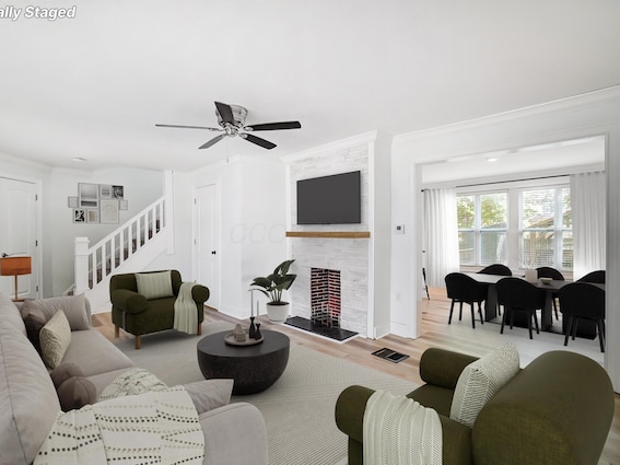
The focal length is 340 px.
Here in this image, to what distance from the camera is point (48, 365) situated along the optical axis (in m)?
2.23

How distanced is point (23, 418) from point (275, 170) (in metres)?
5.10

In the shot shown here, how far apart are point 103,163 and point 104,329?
2792 mm

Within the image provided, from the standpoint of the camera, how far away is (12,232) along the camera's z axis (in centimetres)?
536

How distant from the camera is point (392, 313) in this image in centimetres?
452

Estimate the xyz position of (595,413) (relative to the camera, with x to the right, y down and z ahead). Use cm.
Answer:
(107, 68, 133)

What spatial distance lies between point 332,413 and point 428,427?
140 cm

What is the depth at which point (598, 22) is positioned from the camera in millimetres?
2027

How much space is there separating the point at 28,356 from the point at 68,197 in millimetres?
6192

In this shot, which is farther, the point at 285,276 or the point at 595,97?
the point at 285,276

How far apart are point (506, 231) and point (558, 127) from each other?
4532 mm

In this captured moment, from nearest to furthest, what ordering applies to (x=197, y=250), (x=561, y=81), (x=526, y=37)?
1. (x=526, y=37)
2. (x=561, y=81)
3. (x=197, y=250)

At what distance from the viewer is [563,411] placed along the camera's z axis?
1.19 meters

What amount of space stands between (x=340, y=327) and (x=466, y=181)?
4808mm

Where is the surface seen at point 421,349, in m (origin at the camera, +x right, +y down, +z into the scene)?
(1.25, 1.32, 3.93)

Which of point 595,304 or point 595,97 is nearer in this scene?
point 595,97

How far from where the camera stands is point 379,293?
14.4 feet

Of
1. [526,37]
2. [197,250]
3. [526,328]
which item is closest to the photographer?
[526,37]

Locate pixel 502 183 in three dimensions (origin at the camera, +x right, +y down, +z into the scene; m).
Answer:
(3.93, -1.01, 7.18)

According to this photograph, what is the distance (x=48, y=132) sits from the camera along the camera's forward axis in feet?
13.0

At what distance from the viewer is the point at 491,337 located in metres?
4.47

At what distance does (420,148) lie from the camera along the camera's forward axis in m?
4.22
